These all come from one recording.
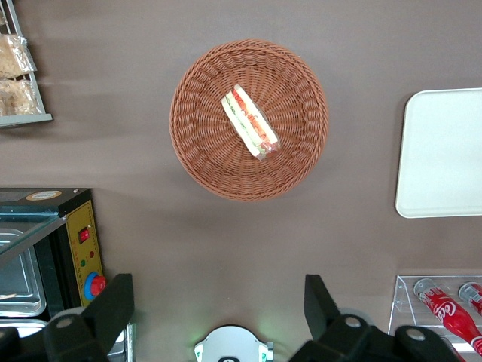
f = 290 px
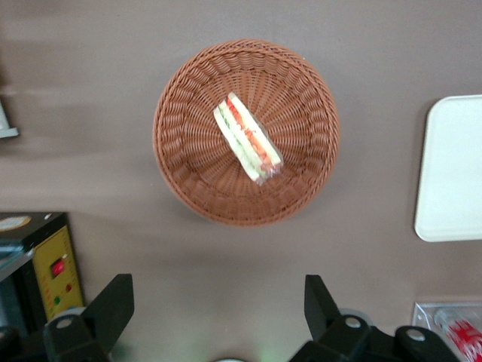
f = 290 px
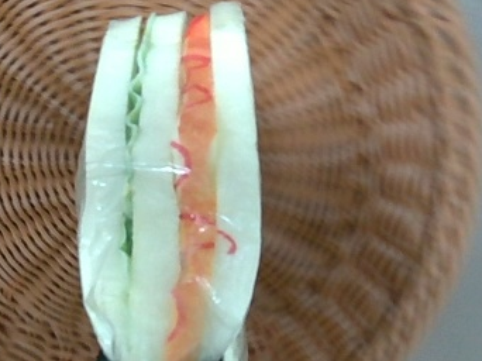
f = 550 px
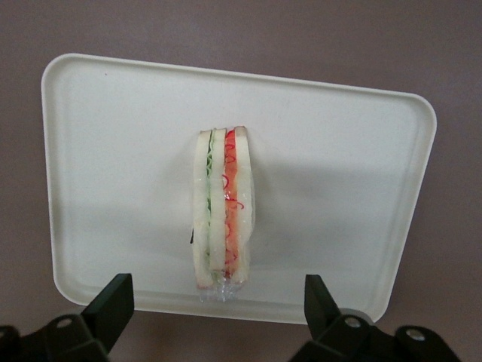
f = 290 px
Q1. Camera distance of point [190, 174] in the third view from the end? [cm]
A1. Its depth is about 51.4 cm.

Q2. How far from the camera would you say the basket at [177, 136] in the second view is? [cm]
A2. I'd say 49.2 cm.

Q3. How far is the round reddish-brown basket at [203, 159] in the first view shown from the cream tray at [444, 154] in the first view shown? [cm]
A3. About 49.4 cm.

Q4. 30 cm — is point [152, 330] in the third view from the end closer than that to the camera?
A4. no

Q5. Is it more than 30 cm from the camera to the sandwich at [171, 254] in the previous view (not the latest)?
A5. no

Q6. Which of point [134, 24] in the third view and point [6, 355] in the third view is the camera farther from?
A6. Point [6, 355] in the third view.

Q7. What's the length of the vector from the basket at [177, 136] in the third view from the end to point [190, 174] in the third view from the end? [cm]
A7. I get 7.0 cm.

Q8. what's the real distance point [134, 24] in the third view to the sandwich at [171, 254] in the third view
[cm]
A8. ~8.0 cm

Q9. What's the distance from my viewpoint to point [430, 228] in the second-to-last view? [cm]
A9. The depth is 23.1 cm.

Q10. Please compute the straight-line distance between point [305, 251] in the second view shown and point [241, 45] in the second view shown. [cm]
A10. ~38.9 cm

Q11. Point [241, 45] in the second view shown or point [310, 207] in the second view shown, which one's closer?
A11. Point [241, 45] in the second view shown is the nearer one.

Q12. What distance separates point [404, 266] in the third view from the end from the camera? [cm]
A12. Roughly 58.1 cm.

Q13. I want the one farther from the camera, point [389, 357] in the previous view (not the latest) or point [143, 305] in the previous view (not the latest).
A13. Point [389, 357] in the previous view (not the latest), by depth.

